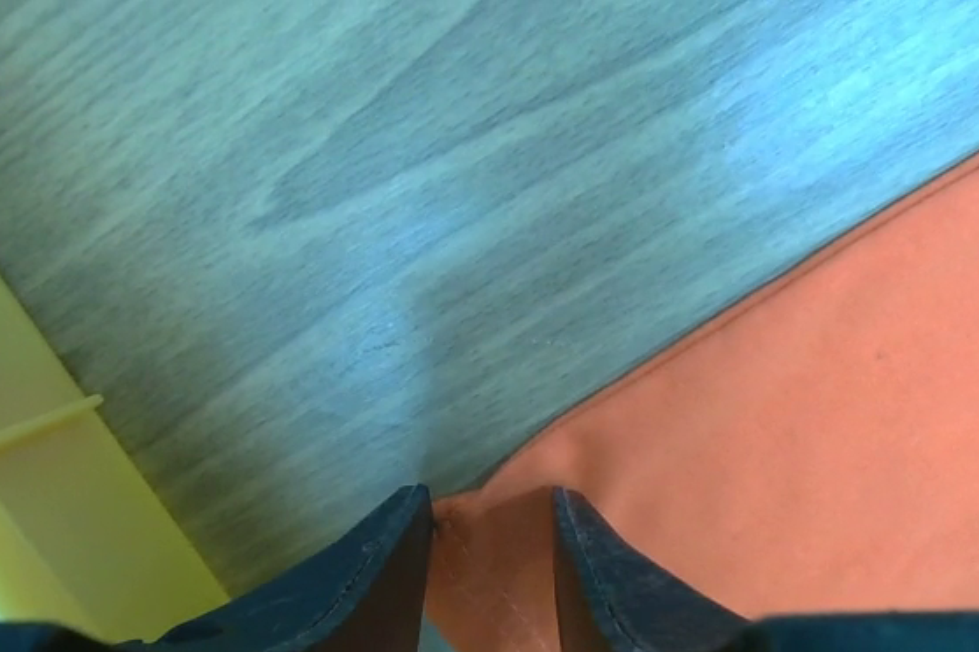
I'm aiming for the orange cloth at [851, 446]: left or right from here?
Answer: Right.
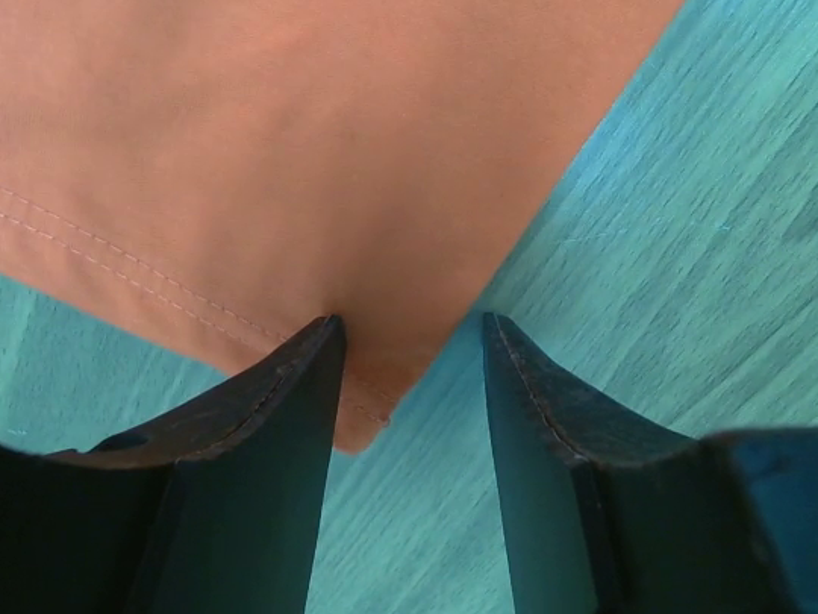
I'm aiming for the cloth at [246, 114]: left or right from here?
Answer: Left.
